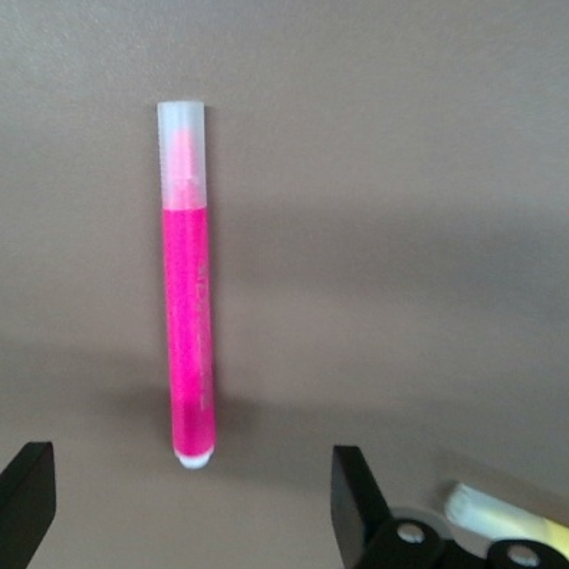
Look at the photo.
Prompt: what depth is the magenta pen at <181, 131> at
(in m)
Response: Approximately 0.183 m

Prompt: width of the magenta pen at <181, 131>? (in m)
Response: Approximately 0.015 m

